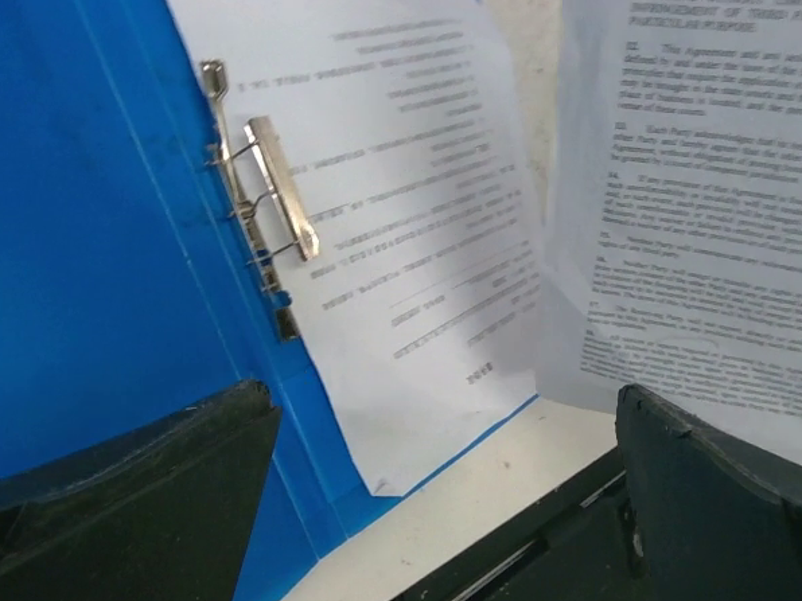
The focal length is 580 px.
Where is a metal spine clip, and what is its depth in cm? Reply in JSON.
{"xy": [261, 135], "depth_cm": 26.7}
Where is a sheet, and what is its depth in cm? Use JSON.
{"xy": [795, 135], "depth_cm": 20.8}
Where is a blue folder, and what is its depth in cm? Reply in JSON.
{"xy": [82, 307], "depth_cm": 23.3}
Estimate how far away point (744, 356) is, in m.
0.267
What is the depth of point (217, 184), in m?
0.274
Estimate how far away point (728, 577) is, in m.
0.086
